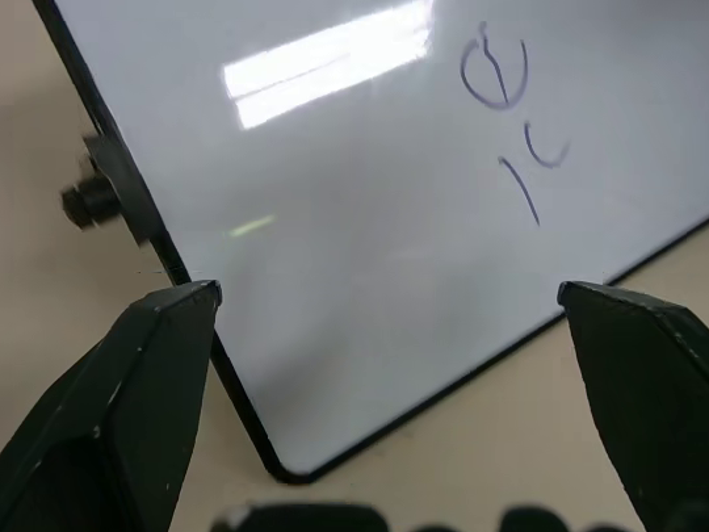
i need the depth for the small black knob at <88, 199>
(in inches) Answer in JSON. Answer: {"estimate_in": 5.3}
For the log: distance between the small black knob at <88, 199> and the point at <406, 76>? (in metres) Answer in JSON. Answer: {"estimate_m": 0.108}
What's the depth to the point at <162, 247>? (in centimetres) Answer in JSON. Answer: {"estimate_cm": 14.8}
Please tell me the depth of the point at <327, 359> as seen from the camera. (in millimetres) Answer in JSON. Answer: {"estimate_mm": 169}
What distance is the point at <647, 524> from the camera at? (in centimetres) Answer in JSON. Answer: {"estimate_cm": 7.6}
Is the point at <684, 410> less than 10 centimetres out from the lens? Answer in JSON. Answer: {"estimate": true}
